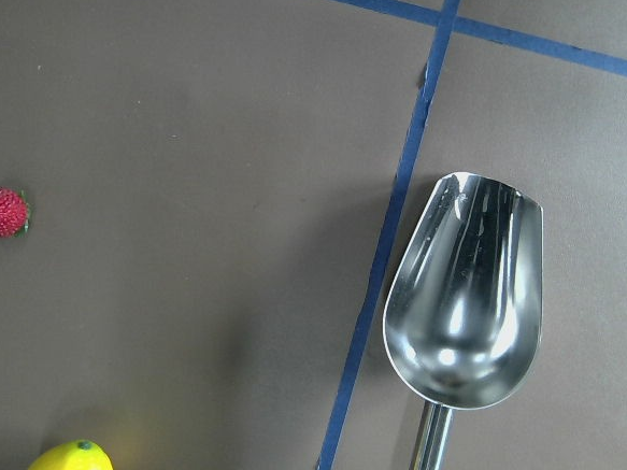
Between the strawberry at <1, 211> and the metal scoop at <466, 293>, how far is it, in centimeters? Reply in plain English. Going straight from the metal scoop at <466, 293> to the strawberry at <1, 211> covers 29.8 cm.
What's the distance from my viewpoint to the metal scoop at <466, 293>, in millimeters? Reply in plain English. From the viewpoint of this photo, the metal scoop at <466, 293> is 312 mm away.
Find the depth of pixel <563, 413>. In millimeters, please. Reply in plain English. The camera sees pixel <563, 413> at a depth of 352 mm.
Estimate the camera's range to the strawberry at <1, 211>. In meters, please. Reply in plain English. The z-distance from the camera to the strawberry at <1, 211> is 0.313 m.
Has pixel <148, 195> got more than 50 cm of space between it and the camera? no
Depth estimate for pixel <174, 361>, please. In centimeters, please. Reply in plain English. The z-distance from the camera to pixel <174, 361> is 34.8 cm.
